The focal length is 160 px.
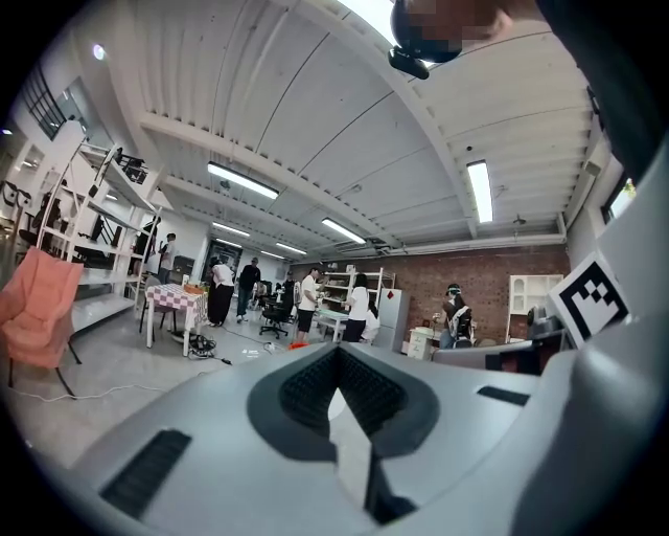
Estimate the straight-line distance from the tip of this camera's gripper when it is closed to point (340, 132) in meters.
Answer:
2.05

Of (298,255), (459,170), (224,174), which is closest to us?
(459,170)

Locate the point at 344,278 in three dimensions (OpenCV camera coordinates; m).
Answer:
(0.299, 0.379, 5.170)

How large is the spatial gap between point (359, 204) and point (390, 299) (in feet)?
6.90

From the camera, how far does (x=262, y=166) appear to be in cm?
192.0

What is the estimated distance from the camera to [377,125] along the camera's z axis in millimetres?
1263

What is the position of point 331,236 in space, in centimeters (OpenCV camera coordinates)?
(-10.5, -94.3, 464.2)

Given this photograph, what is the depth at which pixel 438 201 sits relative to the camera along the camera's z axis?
2.18 metres

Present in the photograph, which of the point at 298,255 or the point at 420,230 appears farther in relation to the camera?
the point at 298,255

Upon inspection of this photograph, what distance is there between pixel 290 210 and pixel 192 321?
9.599 ft

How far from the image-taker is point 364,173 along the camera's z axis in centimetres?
202.0

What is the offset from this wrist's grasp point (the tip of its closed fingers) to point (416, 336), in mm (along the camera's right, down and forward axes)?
(1549, 1273, 2576)

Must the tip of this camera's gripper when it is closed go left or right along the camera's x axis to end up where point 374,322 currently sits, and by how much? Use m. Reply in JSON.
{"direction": "right", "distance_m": 0.683}

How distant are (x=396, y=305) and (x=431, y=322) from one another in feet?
2.92

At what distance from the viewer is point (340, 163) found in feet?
6.30

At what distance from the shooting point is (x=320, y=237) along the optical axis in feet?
15.58

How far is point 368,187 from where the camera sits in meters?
2.31

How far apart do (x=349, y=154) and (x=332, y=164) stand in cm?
30.9

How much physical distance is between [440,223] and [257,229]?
5307 millimetres

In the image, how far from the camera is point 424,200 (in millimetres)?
2256

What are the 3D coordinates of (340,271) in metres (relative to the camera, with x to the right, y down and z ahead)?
(0.174, 0.147, 5.591)

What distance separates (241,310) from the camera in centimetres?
355.1

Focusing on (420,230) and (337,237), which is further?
(337,237)

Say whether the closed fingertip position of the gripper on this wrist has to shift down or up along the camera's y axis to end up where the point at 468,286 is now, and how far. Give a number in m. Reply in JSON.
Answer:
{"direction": "down", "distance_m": 0.328}

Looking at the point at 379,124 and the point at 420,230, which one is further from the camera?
the point at 420,230

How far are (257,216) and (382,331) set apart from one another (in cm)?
413.6

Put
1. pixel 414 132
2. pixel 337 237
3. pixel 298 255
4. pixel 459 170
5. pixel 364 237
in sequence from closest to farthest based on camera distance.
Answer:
pixel 414 132 < pixel 459 170 < pixel 364 237 < pixel 337 237 < pixel 298 255
